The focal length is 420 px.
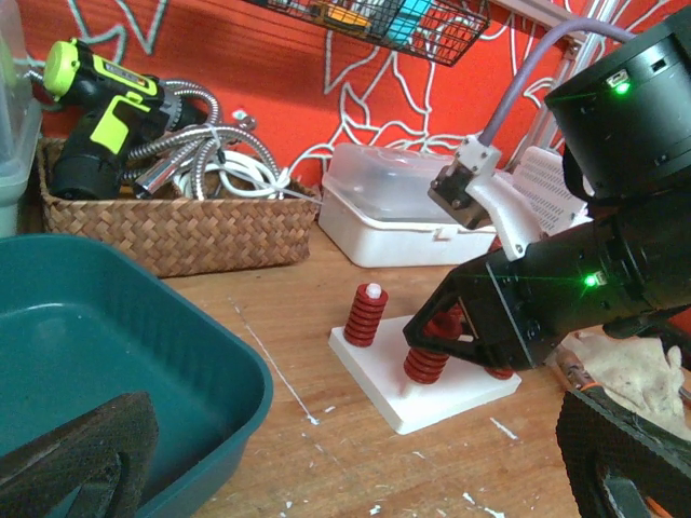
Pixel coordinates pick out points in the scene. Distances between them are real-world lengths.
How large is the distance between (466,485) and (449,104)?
1.989ft

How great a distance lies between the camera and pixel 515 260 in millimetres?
238

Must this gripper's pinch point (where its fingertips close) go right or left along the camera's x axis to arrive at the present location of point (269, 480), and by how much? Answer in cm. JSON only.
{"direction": "left", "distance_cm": 5.4}

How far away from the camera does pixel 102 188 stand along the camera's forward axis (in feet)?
1.16

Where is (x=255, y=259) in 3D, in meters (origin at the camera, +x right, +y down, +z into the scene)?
(-0.108, -0.005, 0.465)

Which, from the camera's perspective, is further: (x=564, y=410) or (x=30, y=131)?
(x=30, y=131)

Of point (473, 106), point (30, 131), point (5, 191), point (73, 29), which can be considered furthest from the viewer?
point (473, 106)

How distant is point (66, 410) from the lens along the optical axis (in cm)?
26.9

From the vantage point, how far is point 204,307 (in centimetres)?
40.5

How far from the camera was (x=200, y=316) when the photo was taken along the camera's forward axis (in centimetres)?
29.1

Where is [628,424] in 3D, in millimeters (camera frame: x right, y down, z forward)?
(48, 28, 72)

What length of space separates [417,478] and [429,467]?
0.02m

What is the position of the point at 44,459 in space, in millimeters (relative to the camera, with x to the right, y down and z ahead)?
(-47, 30, 64)

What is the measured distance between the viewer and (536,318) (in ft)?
0.76

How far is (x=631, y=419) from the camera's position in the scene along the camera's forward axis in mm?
74

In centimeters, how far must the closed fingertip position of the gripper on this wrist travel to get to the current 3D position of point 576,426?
4.7

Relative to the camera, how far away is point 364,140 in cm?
68.5

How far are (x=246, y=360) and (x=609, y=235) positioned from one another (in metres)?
0.22

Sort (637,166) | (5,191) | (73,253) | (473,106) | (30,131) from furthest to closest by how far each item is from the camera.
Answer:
(473,106), (30,131), (73,253), (5,191), (637,166)

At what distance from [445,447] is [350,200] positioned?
1.092 feet

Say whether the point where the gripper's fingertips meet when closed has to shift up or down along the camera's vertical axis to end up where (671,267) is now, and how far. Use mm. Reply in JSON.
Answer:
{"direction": "up", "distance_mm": 32}

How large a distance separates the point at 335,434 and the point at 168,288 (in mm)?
164

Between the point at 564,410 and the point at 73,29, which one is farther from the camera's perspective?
the point at 73,29

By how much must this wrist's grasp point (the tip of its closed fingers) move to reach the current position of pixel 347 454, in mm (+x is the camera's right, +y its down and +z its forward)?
(-5, 104, 207)

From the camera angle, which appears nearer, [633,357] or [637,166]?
[637,166]

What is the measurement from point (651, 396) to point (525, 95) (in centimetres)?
56.6

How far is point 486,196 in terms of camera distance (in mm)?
247
